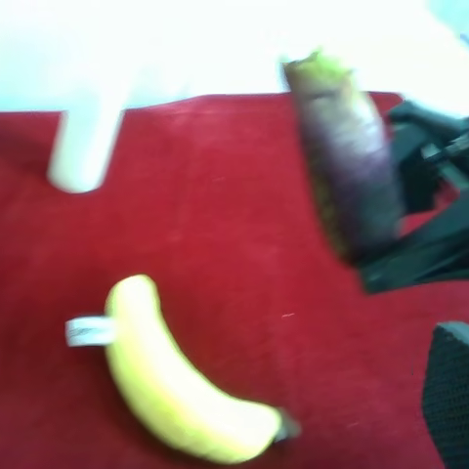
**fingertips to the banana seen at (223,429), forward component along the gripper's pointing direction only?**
0.240 m

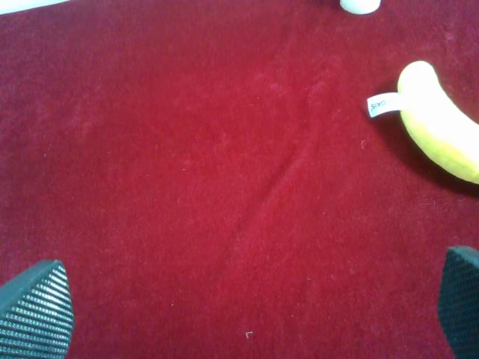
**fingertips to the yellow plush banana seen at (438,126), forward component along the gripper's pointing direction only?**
0.311 m

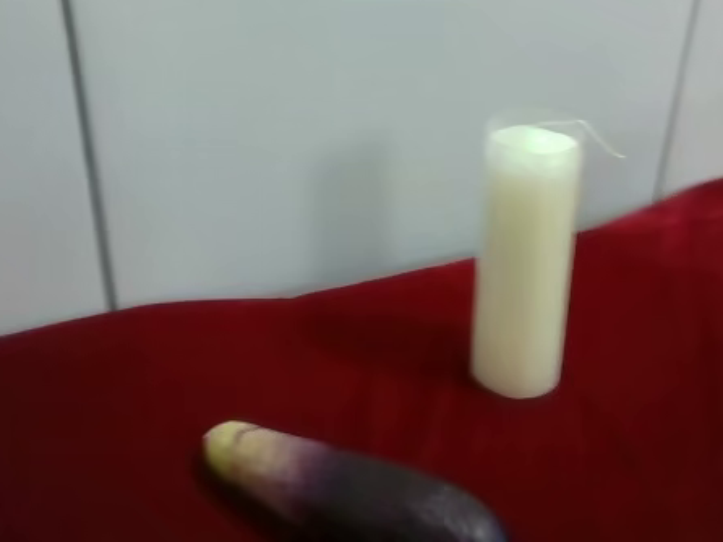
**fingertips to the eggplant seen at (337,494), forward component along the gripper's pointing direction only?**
0.242 m

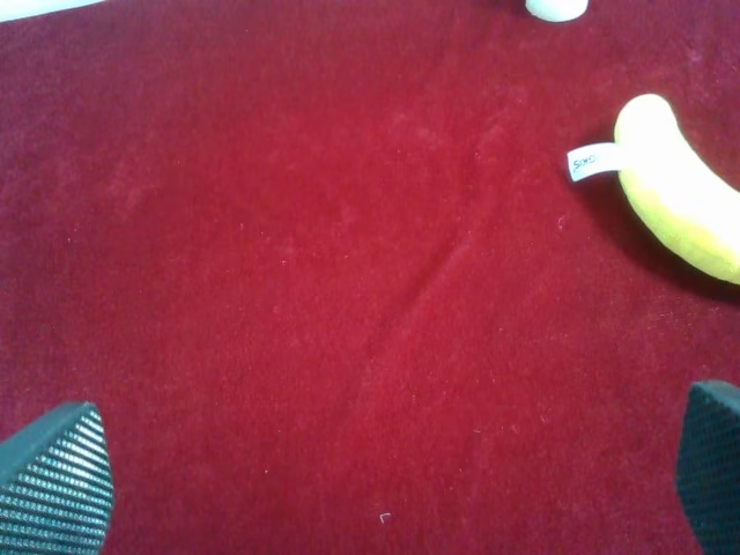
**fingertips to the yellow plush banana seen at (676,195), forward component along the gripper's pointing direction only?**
0.311 m

